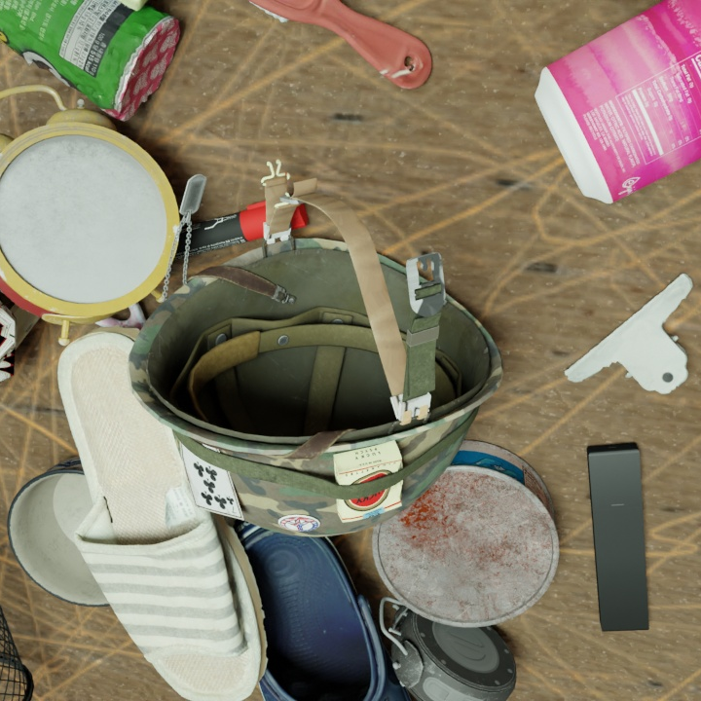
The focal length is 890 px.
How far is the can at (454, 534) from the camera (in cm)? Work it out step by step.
Opposite edges: (371, 536), (558, 536)
Actual size ≈ 13.5 cm
Apparent size = 558 − 371 = 187 px
Distance = focal length × actual size / apparent size = 890 × 13.5 / 187 = 64.3 cm
